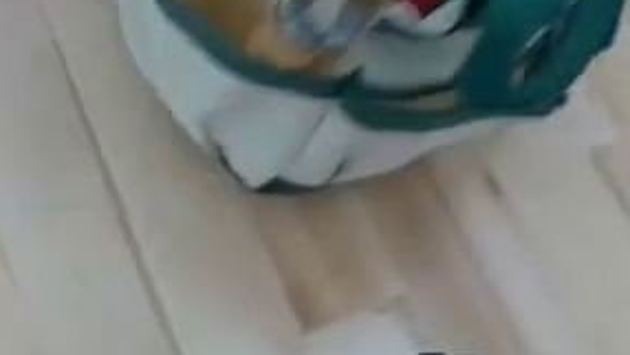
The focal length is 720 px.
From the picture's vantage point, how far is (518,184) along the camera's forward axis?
308 mm

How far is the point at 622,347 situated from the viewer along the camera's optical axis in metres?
0.281

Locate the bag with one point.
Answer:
(364,65)

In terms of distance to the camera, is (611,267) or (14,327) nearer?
(14,327)

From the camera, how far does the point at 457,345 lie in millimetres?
272

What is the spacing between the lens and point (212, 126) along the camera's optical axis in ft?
0.798

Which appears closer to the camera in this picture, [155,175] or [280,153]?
[280,153]

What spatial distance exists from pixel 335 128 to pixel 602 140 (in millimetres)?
160

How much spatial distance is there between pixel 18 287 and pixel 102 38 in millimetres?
108

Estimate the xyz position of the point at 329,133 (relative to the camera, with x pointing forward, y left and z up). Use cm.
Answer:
(23.0, -0.5, 1.3)

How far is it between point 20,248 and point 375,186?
0.136 metres

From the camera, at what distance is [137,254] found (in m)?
0.270

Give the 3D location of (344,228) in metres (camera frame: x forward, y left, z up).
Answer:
(0.287, -0.012, -0.021)

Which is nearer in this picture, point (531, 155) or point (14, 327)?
point (14, 327)

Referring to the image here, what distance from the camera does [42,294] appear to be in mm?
259

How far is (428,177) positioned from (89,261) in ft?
0.453

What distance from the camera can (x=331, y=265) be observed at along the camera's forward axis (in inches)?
10.99

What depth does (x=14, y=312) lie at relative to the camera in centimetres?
25.5
